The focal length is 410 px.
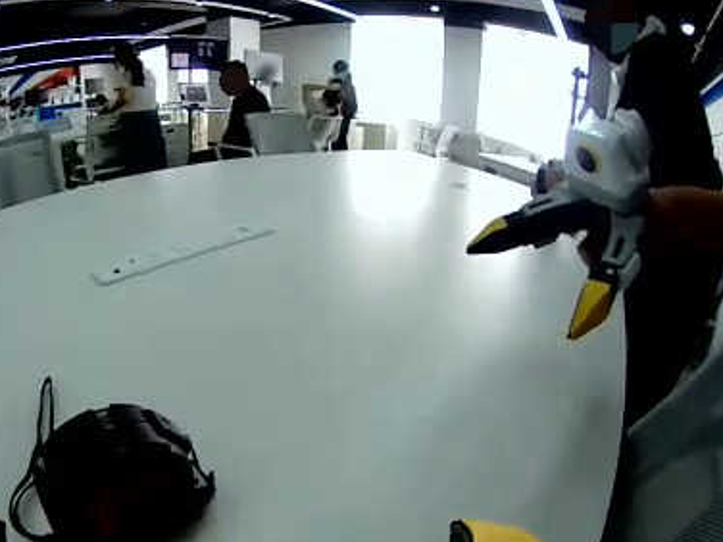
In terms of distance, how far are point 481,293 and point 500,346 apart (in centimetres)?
13.8

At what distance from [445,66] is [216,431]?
593.2cm

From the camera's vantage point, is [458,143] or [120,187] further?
[458,143]

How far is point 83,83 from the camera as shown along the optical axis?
15.438 ft

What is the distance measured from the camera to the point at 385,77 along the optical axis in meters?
5.773

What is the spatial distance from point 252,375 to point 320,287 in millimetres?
191

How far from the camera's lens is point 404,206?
38.19 inches

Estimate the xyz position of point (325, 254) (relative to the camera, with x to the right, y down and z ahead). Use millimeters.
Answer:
(-53, -24, 609)

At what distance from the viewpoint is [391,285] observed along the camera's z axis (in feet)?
1.800

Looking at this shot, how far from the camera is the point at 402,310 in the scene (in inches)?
19.15

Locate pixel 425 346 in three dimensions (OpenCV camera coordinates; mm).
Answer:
(70, 77, 423)

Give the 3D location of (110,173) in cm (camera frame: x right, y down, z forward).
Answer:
(-195.5, -87.5, 280.4)

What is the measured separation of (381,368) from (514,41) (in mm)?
5660

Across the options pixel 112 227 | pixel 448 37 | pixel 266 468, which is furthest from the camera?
pixel 448 37

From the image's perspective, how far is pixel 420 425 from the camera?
314 mm

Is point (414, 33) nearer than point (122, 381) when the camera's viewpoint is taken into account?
No

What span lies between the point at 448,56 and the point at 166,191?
5.405 m

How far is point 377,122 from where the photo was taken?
5958mm

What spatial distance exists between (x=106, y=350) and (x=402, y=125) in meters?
6.001

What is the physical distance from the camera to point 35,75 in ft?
14.461

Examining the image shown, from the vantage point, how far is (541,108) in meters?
4.566

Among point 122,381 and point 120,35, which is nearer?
point 122,381

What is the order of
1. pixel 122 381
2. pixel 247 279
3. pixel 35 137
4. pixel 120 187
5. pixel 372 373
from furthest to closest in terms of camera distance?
pixel 35 137
pixel 120 187
pixel 247 279
pixel 372 373
pixel 122 381
